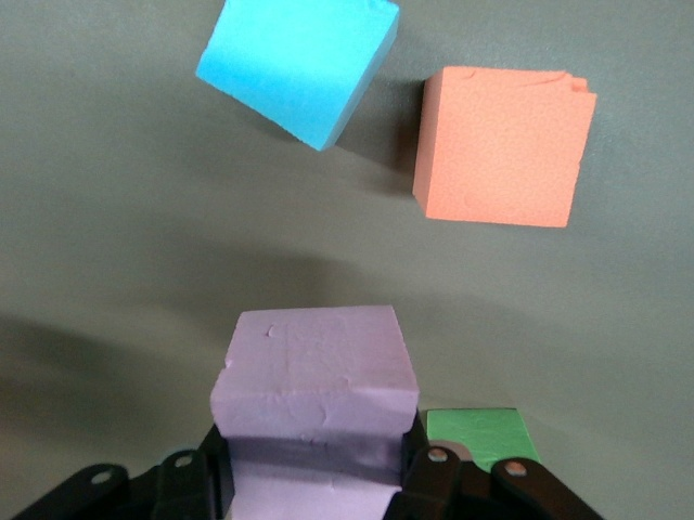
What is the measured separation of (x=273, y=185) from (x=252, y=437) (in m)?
0.145

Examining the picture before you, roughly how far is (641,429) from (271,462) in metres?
0.259

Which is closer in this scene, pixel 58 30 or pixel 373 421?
pixel 373 421

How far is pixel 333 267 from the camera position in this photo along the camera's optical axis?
0.813 ft

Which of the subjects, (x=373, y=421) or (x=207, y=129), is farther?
(x=207, y=129)

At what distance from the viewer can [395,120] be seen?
21.9cm

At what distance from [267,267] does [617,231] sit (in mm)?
199

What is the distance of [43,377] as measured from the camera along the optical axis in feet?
0.950

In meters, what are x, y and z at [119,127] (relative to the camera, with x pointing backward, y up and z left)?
(-0.229, 0.074, 0.126)

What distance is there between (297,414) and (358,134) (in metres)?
0.151

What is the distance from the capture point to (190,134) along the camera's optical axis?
0.228 meters

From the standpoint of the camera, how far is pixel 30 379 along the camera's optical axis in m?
0.291

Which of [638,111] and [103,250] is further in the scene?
[103,250]

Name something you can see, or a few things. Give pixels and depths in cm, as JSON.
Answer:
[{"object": "orange block", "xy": [501, 146], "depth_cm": 16.8}, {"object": "green block", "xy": [477, 436], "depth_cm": 25.4}, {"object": "blue block", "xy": [298, 66], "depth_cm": 16.6}]

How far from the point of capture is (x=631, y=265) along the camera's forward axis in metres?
0.235

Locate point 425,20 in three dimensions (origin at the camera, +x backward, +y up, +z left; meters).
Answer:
(-0.203, 0.118, -0.037)

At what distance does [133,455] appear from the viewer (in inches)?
12.08

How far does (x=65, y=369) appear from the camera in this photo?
0.286m
